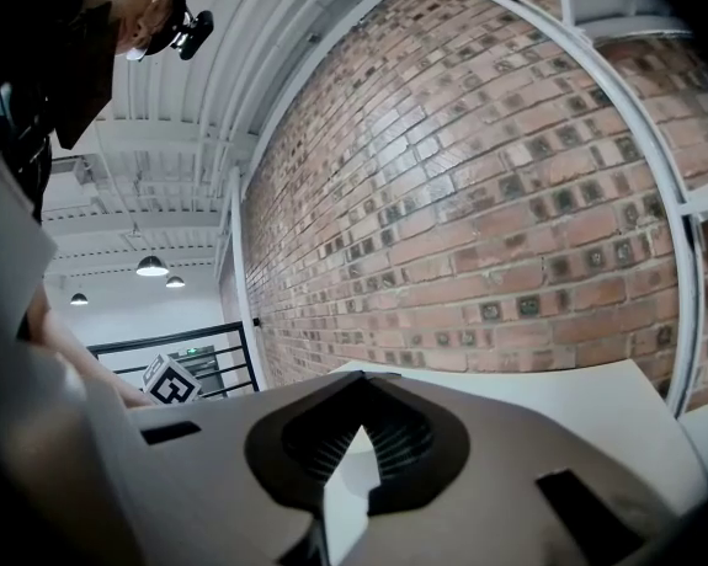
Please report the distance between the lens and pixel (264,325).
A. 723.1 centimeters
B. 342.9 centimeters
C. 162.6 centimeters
C. 162.6 centimeters
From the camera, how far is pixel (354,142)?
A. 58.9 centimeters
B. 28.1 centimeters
A. 58.9 centimeters
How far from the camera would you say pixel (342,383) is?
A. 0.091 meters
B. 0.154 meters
A. 0.091 meters
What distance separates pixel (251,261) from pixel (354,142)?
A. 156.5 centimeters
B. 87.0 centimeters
A. 156.5 centimeters
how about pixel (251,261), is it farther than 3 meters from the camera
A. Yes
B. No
B. No
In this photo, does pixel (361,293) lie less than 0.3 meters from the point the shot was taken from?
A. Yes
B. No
B. No
